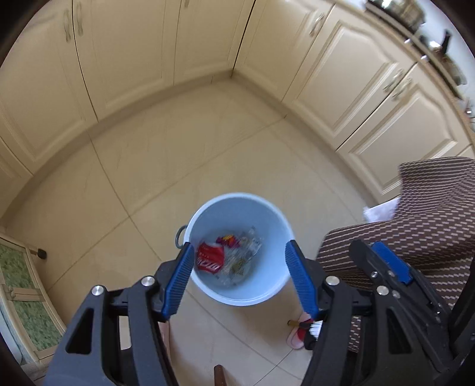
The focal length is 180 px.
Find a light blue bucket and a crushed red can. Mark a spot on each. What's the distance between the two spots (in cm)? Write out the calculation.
Light blue bucket: at (237, 207), depth: about 45.3 cm
Crushed red can: at (209, 260), depth: about 54.2 cm
Offset across the image: about 19.2 cm
Depth offset = 54.2 - 45.3 = 8.9 cm
Straight-line distance = sqrt(offset across the image^2 + depth offset^2) = sqrt(19.2^2 + 8.9^2) = 21.2 cm
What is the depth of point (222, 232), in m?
0.595
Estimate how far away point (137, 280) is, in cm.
49.3
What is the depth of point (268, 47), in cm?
71.5
